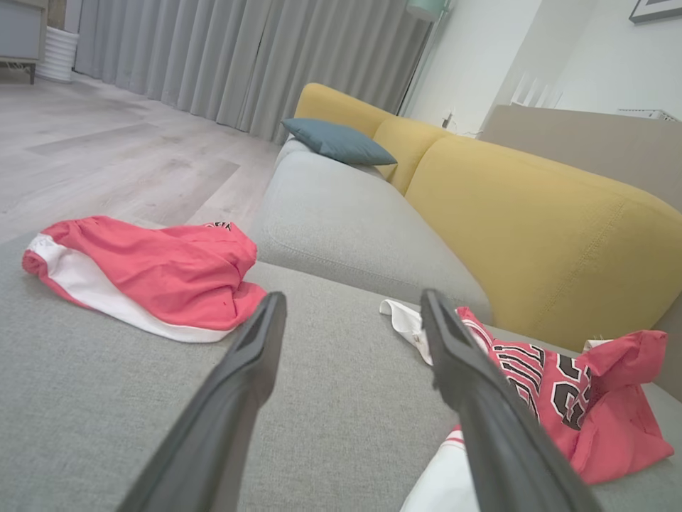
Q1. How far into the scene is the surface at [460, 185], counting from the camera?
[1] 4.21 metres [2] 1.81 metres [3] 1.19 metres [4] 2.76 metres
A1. [3] 1.19 metres

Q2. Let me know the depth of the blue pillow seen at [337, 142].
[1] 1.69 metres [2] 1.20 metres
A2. [1] 1.69 metres

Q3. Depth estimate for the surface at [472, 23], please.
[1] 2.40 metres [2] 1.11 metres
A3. [1] 2.40 metres

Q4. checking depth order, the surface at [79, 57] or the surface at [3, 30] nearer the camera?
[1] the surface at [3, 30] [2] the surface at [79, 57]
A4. [1] the surface at [3, 30]

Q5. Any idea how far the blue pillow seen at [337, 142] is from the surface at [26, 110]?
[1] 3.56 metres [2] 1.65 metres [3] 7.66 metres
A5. [2] 1.65 metres

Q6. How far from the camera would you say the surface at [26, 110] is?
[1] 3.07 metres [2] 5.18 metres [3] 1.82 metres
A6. [3] 1.82 metres

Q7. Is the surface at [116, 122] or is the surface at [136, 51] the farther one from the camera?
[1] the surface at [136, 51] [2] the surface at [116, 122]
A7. [1] the surface at [136, 51]

